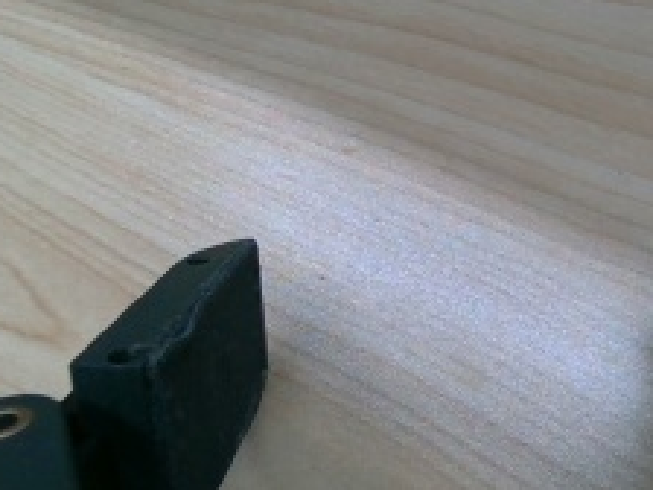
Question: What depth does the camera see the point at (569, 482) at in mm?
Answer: 90

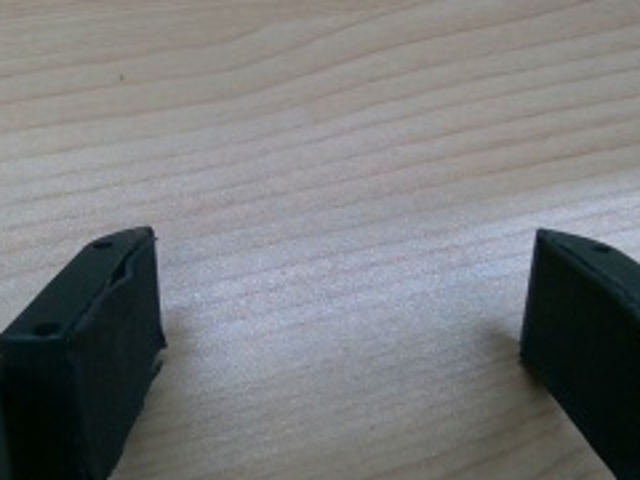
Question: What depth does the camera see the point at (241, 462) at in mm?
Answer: 96

